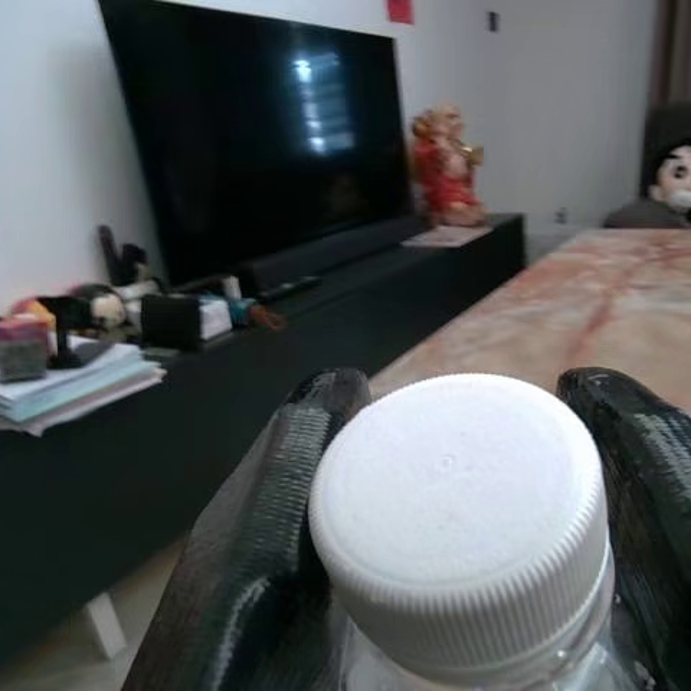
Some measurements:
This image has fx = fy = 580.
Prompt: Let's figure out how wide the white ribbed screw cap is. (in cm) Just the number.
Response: 3.0

